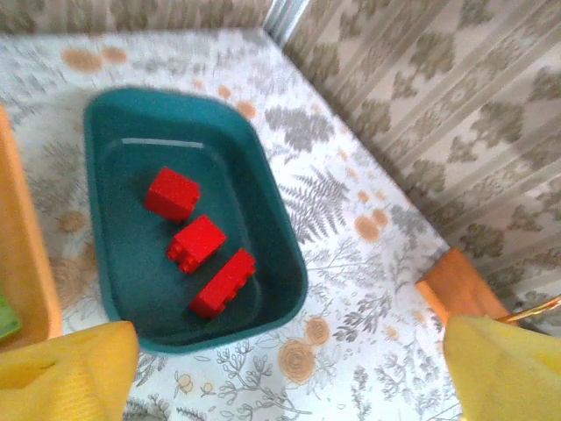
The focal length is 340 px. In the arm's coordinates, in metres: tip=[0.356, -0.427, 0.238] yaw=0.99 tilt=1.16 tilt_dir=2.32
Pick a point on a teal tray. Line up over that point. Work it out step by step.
Teal tray: at (280, 246)
Spot straight below the gripper: (146, 418)
Gap right in the picture ≈ 0.084 m
Gap up in the picture ≈ 0.142 m
Picture right, in the arm's axes = (cos(yaw), sin(yaw)) = (cos(0.99), sin(0.99)) = (0.549, 0.836)
Picture up, in the arm's axes = (-sin(yaw), cos(yaw)) = (-0.836, 0.549)
Move = gap right × picture right + gap up × picture up = 0.084 × (0.549, 0.836) + 0.142 × (-0.836, 0.549) = (-0.073, 0.148) m
New position = tip + move = (0.356, -0.427) + (-0.073, 0.148) = (0.283, -0.279) m
Length of the move = √((-0.073)² + 0.148²) = 0.165 m
Already lined up (within 0.02 m)? 0.165 ≥ 0.02, so no
